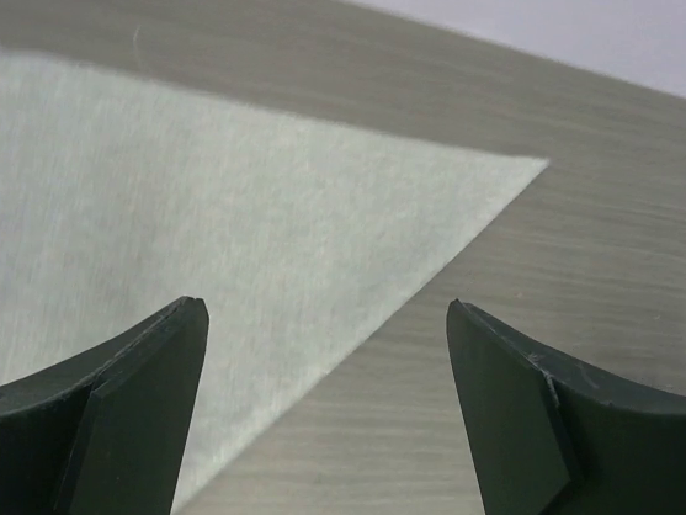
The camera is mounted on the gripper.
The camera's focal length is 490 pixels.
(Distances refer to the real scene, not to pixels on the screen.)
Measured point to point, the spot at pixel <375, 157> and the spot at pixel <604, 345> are 27.4 cm apart.
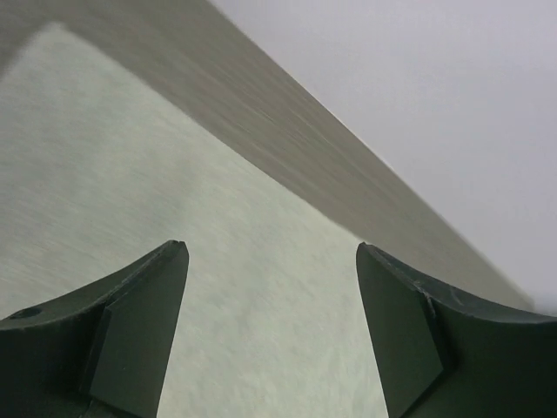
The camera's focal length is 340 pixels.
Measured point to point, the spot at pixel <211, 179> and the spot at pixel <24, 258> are 15.7 cm apart.
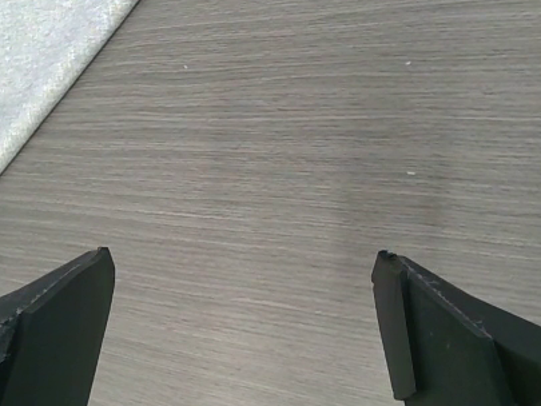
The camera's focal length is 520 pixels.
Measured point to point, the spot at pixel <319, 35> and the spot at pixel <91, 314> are 25.1 cm apart.
